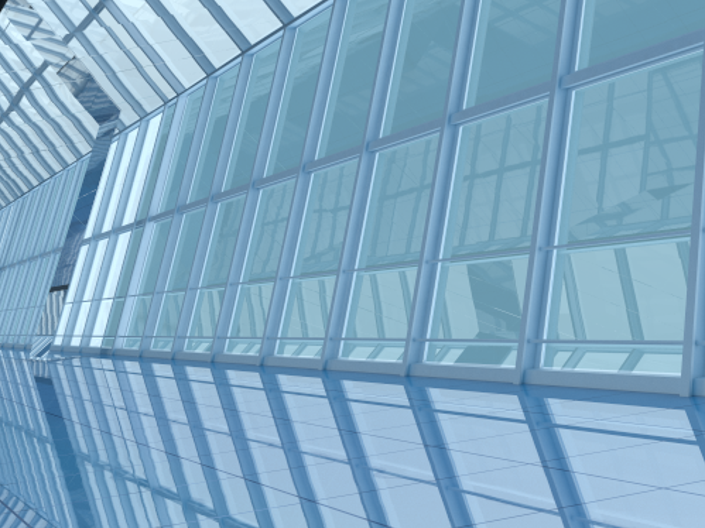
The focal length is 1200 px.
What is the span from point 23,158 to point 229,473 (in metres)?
22.8

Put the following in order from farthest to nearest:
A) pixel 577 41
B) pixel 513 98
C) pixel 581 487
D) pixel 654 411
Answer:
pixel 513 98 > pixel 577 41 > pixel 654 411 > pixel 581 487

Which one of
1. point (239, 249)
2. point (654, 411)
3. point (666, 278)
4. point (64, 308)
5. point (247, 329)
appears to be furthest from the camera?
point (666, 278)

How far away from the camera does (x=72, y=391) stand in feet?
44.3

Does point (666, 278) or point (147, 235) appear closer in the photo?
point (147, 235)

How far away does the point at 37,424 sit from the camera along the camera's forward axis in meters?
10.1

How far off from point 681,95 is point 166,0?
1368 inches

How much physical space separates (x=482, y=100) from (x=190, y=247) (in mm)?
10198

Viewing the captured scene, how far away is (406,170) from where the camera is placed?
35.4 m

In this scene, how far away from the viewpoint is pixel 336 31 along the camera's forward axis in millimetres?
15609

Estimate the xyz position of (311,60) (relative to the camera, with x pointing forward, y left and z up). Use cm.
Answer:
(3658, 128, 599)

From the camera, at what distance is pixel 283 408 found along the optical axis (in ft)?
30.8

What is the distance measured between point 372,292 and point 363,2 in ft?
32.6

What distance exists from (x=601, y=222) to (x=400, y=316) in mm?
10097

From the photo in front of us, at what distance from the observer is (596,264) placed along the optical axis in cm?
4048

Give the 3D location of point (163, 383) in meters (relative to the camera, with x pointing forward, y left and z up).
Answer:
(13.48, 1.95, -1.14)

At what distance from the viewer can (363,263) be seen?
33530 mm

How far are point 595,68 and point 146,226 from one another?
14515 mm

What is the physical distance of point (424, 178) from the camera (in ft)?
117

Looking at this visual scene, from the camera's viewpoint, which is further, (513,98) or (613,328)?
(613,328)

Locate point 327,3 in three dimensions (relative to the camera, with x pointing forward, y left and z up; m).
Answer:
(16.06, 0.36, 3.40)

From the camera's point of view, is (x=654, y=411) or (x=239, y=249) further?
(x=239, y=249)

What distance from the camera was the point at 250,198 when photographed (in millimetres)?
17185
